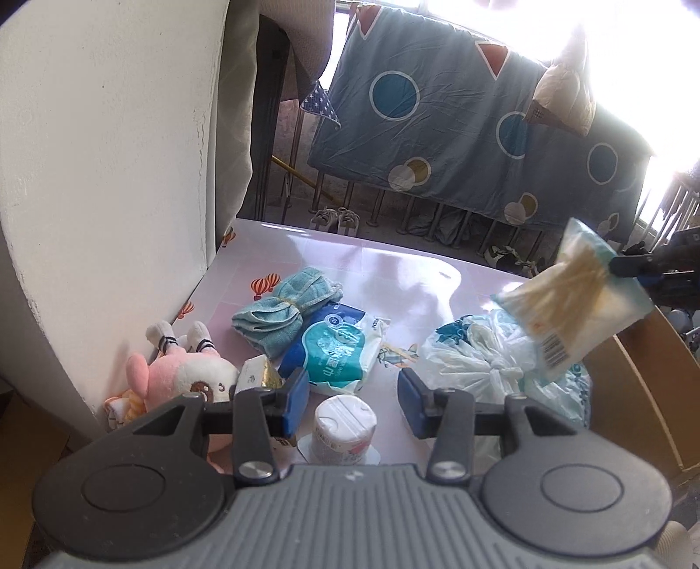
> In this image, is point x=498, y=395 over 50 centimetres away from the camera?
No
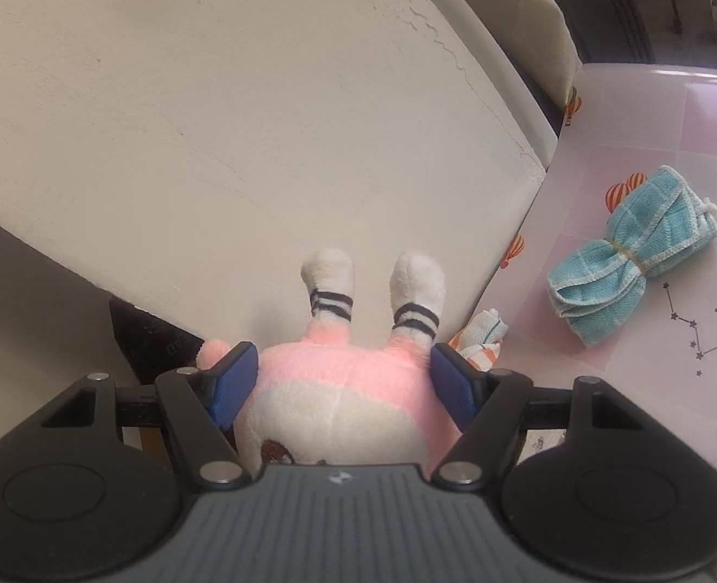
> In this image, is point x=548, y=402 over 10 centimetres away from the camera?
No
